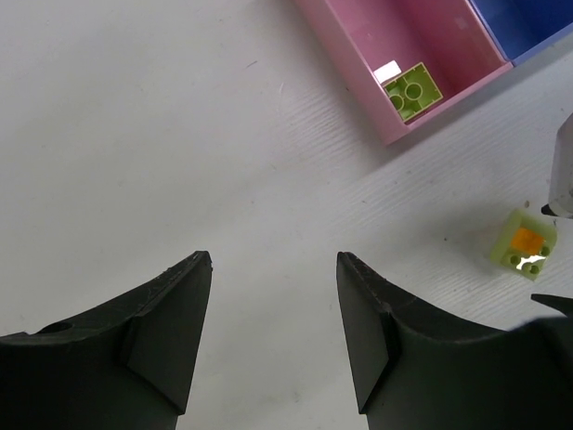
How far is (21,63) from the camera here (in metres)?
0.31

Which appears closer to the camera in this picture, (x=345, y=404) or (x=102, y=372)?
(x=102, y=372)

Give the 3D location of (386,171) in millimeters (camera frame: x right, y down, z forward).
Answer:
(82, -36, 300)

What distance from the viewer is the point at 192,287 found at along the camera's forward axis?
0.12 m

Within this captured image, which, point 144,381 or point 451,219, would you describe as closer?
point 144,381

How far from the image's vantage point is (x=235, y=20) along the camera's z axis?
30.2cm

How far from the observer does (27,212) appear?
31.9 centimetres

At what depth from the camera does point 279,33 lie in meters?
0.30

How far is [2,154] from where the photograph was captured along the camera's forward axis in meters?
0.32

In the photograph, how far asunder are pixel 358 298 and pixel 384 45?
0.26 m

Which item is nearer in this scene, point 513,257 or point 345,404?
point 513,257

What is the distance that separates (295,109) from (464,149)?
0.14 m

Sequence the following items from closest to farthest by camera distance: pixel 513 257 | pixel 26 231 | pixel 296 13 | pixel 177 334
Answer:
pixel 177 334, pixel 513 257, pixel 296 13, pixel 26 231

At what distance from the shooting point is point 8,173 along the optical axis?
0.32 meters

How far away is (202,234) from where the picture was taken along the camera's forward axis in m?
0.31

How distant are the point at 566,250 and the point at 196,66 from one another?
0.34 m

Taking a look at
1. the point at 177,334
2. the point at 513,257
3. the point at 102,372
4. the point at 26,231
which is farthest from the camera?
the point at 26,231

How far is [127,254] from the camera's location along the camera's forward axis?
0.32 m

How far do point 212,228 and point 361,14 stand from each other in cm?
21.4

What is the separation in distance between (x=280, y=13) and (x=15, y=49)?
0.23 metres

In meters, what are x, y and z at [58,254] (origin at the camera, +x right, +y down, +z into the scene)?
(-0.203, 0.036, 0.319)

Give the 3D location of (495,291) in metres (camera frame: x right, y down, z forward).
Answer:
(0.173, 0.063, 0.298)

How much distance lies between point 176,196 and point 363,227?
0.526ft
